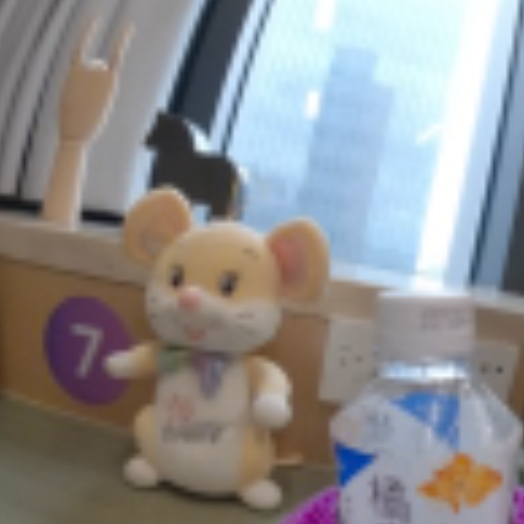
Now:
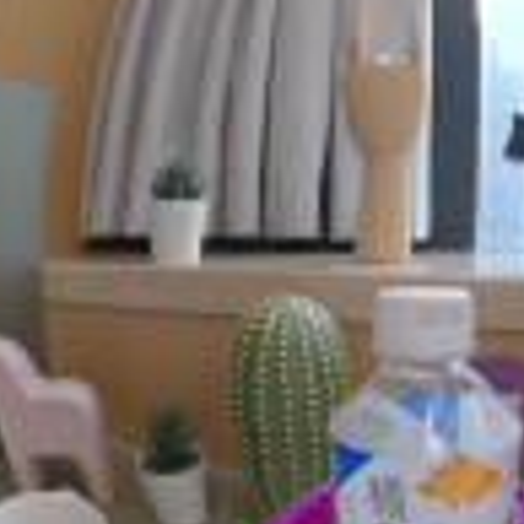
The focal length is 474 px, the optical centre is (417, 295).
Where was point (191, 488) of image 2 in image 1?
out of view
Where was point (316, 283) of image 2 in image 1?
out of view
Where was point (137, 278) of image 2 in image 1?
out of view
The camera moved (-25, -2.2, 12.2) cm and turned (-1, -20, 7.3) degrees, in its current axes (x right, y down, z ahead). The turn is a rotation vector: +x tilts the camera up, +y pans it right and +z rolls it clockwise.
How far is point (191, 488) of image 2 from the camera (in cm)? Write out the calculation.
In image 1: out of view, so can't triangulate
Depth ≈ 31.3 cm
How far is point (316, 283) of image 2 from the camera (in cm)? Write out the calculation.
In image 1: out of view, so can't triangulate
Depth ≈ 37.8 cm
